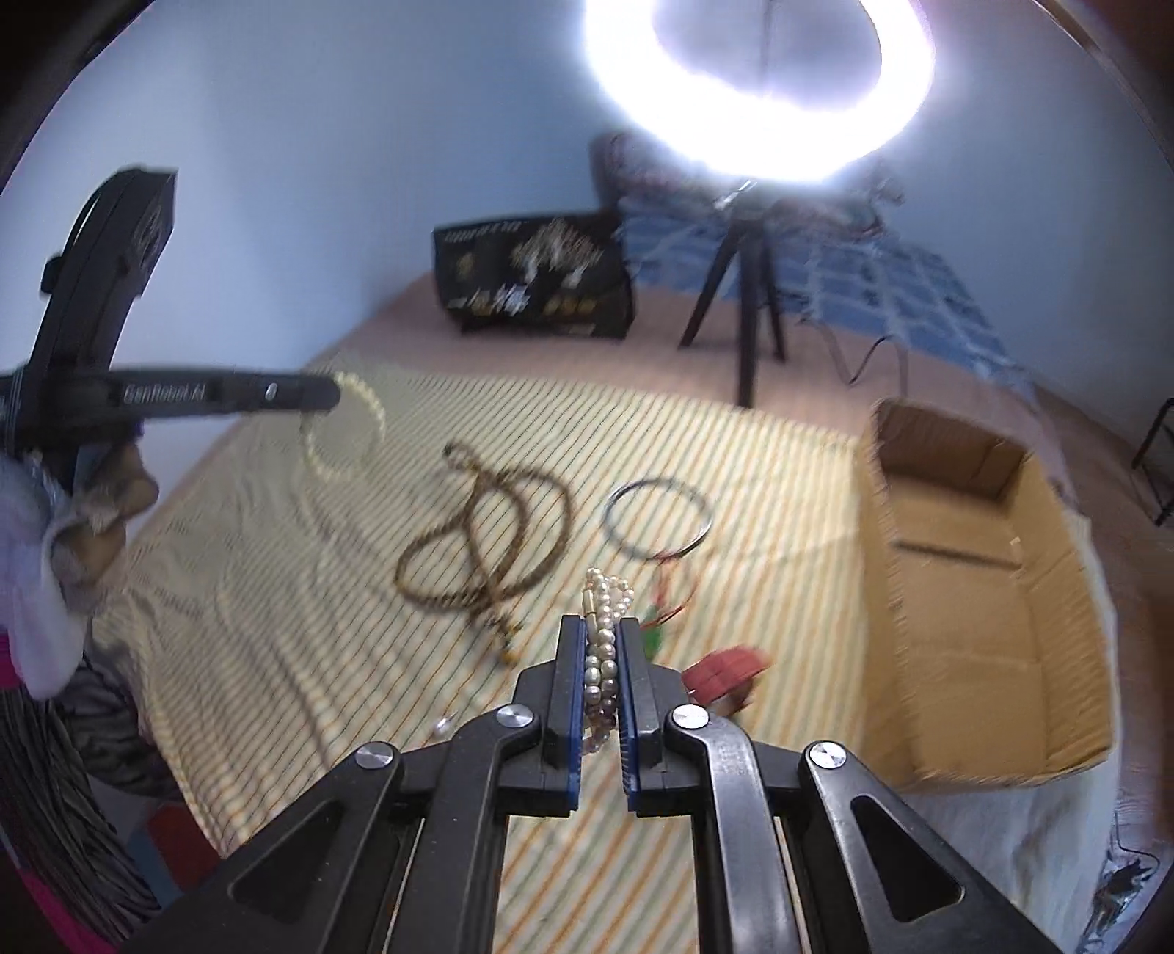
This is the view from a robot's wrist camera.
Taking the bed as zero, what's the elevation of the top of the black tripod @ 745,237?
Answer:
157 millimeters
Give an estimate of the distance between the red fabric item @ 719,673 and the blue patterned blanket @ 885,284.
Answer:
903 millimeters
